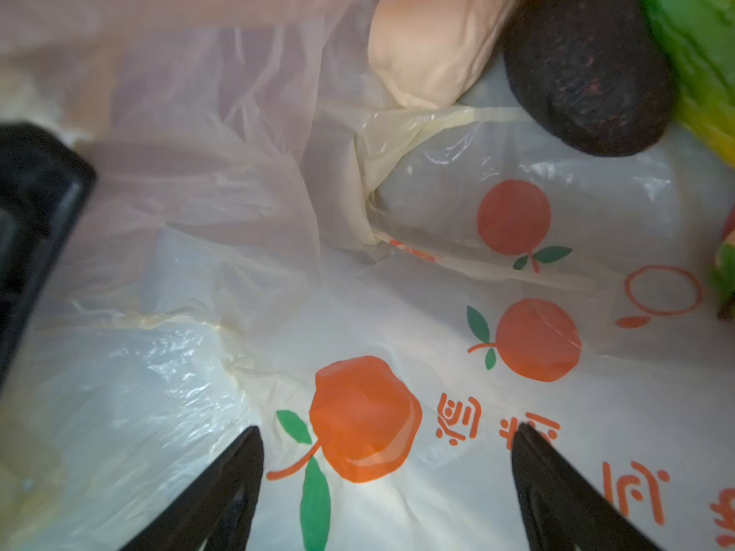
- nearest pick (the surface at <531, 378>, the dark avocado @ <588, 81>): dark avocado @ <588, 81>
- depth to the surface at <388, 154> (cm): 20.8
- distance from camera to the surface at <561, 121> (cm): 14.8
